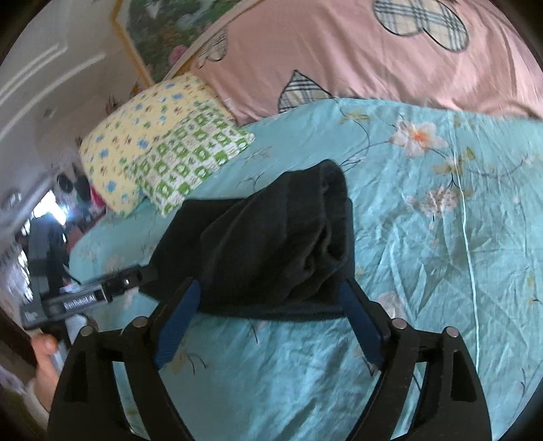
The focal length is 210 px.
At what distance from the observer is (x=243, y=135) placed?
562 millimetres

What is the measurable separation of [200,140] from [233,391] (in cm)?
56.1

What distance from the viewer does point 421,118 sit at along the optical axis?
27.0 cm

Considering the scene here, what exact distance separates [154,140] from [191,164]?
179 mm

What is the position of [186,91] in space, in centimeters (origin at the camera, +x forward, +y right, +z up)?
(56.4, -28.4, 44.9)

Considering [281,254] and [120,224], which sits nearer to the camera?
[281,254]

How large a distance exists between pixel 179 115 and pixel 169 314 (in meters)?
0.664

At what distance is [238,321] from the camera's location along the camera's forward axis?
0.195 meters

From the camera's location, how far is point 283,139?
46.2cm

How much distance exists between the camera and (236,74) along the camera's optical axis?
19.31 inches

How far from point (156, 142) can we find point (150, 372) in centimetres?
62.9

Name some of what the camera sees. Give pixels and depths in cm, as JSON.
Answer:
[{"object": "pants", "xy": [272, 244], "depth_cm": 16.7}]

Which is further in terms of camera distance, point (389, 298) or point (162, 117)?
point (162, 117)

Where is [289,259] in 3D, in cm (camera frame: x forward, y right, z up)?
(14.6, 1.4, -2.5)

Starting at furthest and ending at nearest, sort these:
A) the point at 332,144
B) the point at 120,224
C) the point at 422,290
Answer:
the point at 120,224 → the point at 332,144 → the point at 422,290

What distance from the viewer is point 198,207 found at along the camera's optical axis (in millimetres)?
266

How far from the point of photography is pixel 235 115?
61.5cm

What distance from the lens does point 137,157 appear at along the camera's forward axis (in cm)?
51.9
